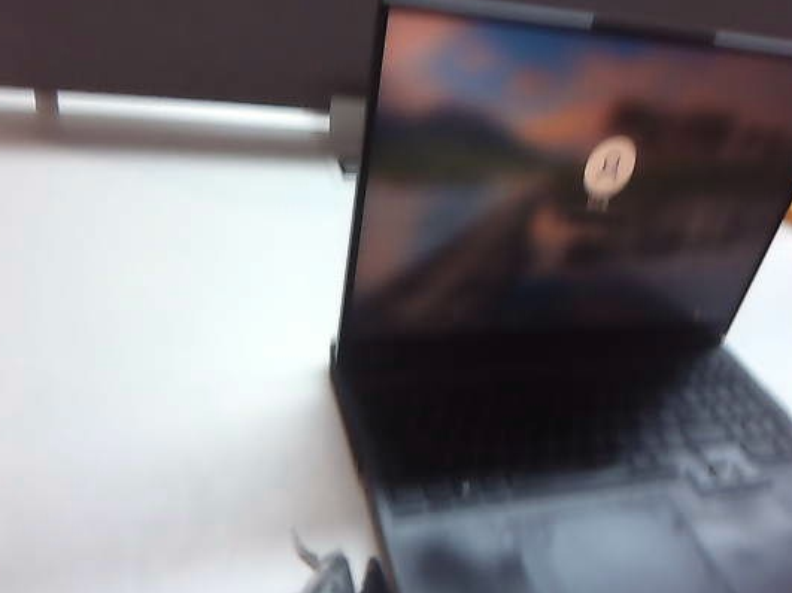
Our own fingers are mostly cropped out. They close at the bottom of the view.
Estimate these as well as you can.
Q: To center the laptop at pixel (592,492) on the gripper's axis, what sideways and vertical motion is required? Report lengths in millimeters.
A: 121 to the right and 239 down
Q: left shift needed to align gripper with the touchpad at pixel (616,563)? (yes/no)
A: No
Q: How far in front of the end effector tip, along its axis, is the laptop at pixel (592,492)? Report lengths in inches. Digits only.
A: 10.5
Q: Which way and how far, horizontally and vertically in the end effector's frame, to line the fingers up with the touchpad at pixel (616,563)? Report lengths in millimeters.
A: 125 to the right and 247 down
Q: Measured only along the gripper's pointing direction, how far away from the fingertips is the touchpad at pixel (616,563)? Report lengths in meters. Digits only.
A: 0.217
